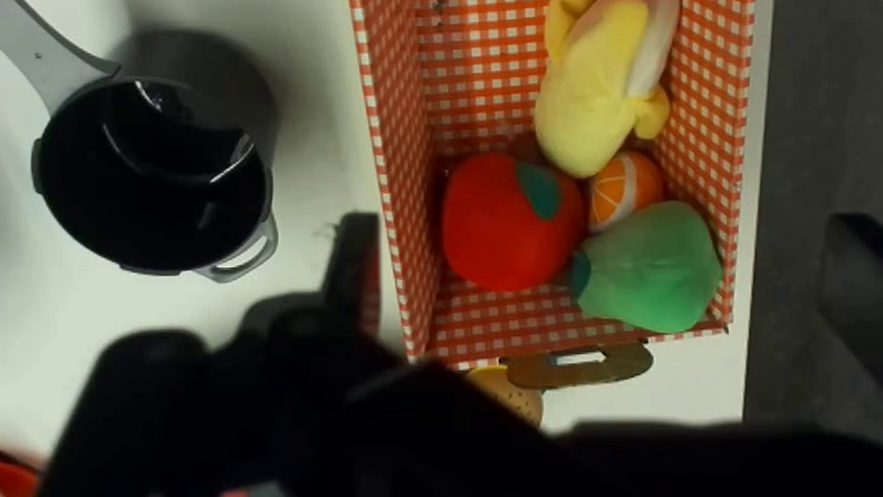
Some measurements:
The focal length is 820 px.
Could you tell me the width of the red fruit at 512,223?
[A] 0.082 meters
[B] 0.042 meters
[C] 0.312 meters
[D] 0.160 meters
A
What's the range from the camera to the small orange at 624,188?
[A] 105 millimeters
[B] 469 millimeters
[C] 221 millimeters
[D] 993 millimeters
B
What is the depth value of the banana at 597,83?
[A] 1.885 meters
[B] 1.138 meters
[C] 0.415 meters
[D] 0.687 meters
C
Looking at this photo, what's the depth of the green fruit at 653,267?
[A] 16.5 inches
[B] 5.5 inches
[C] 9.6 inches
A
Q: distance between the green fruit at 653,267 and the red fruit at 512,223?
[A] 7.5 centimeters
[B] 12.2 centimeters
A
